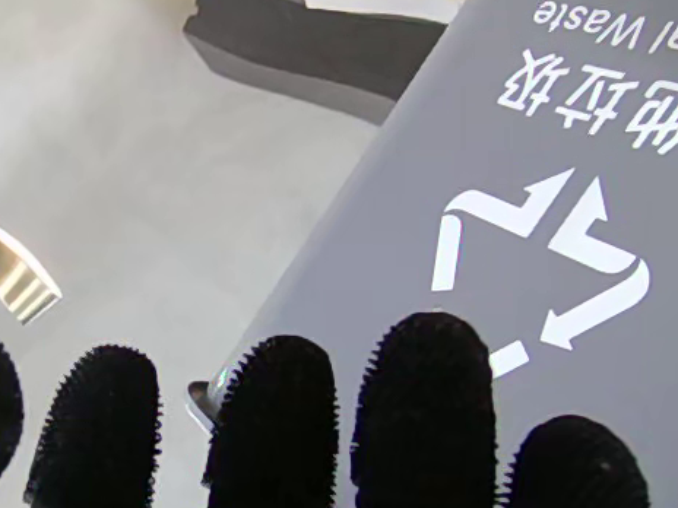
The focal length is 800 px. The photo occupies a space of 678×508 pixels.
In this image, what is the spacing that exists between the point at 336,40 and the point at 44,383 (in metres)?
0.427

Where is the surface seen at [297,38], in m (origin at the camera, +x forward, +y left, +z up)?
(0.750, 0.043, 0.188)

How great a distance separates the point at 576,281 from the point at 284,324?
11.6 centimetres

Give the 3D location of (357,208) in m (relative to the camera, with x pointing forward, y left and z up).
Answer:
(0.331, -0.005, 0.017)

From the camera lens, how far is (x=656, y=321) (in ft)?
0.798

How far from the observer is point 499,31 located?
0.320 metres

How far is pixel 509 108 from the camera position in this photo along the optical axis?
0.302m

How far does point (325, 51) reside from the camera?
2.383 feet

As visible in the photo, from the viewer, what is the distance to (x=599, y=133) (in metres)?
0.276

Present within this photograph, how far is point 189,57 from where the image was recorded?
2.647 ft

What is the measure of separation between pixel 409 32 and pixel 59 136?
38.2 cm

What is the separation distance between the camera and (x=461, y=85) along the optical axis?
0.321 metres

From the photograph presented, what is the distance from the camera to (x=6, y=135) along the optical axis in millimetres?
851

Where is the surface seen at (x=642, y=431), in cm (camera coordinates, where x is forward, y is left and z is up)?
(23.4, -8.0, -4.9)

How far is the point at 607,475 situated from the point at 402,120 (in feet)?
0.771

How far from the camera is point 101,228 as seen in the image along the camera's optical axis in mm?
796
